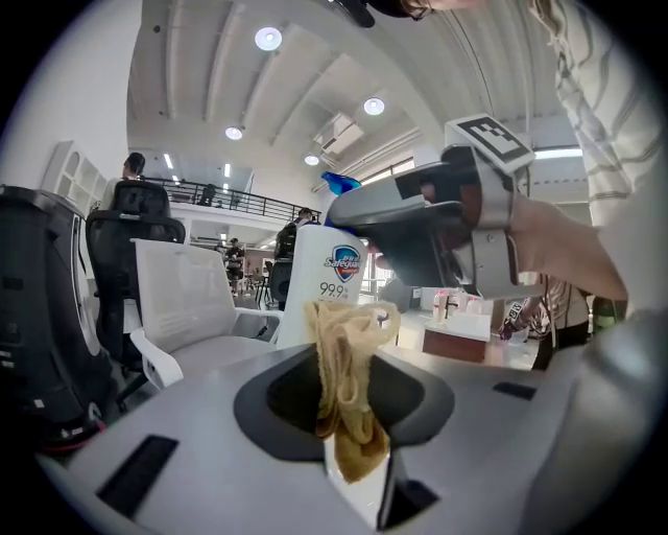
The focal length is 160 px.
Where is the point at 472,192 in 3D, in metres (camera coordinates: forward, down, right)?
(0.085, -0.052, 0.095)

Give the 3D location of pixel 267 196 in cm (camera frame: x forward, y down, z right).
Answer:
(533.5, -261.6, -256.8)

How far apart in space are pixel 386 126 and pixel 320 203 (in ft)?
12.504

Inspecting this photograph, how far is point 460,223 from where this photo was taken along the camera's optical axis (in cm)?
10.0

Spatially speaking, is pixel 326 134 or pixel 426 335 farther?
pixel 326 134

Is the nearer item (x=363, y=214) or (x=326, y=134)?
(x=363, y=214)

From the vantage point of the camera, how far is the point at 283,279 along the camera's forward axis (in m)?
1.644

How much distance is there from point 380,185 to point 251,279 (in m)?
5.345

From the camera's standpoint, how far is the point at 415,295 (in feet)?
11.580

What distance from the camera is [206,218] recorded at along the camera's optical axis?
3922 millimetres

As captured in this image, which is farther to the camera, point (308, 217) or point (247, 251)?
point (247, 251)

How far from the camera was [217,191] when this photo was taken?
422.8 centimetres

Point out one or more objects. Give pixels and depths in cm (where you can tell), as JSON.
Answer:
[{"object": "cloth", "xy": [350, 366]}, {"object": "bottle", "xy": [326, 279], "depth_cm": 12.1}]

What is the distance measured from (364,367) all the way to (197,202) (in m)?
6.097

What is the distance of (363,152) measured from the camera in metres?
4.428

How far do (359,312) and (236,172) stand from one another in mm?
6729

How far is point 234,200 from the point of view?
459.7 cm

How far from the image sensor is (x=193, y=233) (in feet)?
13.236
